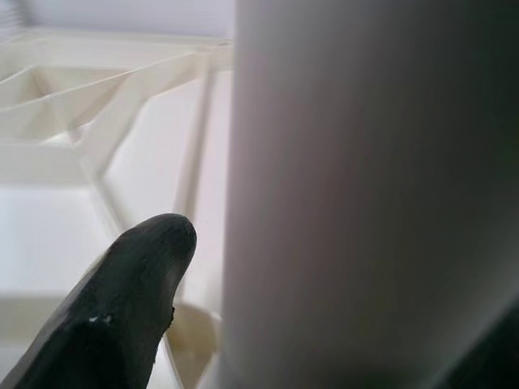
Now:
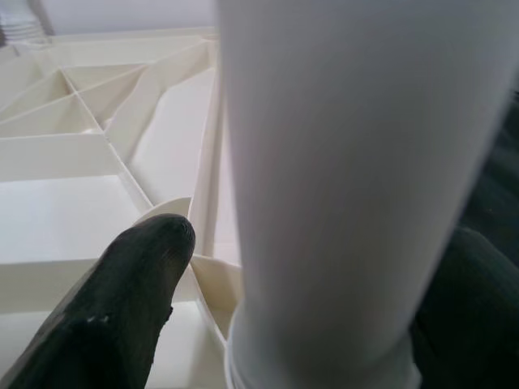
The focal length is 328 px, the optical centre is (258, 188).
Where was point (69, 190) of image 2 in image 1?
[31, 206]
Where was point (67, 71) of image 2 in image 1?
[42, 70]
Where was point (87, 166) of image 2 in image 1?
[53, 181]
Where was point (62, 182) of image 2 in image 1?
[23, 197]
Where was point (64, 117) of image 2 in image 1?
[33, 122]
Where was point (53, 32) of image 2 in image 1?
[34, 25]
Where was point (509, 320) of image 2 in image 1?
out of view
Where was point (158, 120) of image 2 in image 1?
[137, 133]
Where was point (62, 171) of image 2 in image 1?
[24, 184]
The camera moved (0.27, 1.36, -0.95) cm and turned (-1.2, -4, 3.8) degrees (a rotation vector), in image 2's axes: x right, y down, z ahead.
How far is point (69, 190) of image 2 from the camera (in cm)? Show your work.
Match in image 1: (31, 206)
Lens distortion: small
Without the rotation = (31, 206) rotated by (1.2, 4, -3.8) degrees = (65, 212)
Parallax in y = 212 - 190 = 22 px
Pixels from centre = 212 - 188 = 24 px
Depth = (focal length * move down - pixels from centre * move ahead) / parallax = (328 * 1.36 - 24 * (-0.95)) / 22 = (446.08 - (-22.8)) / 22 = 468.88 / 22 = 21.3 cm
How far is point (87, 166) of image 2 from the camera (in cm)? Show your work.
Match in image 1: (53, 181)
Lens distortion: small
Without the rotation = (53, 181) rotated by (1.2, 4, -3.8) degrees = (83, 187)
Parallax in y = 187 - 166 = 21 px
Pixels from centre = 187 - 188 = -1 px
Depth = (focal length * move down - pixels from centre * move ahead) / parallax = (328 * 1.36 - (-1) * (-0.95)) / 21 = (446.08 - 0.95) / 21 = 445.13 / 21 = 21.2 cm
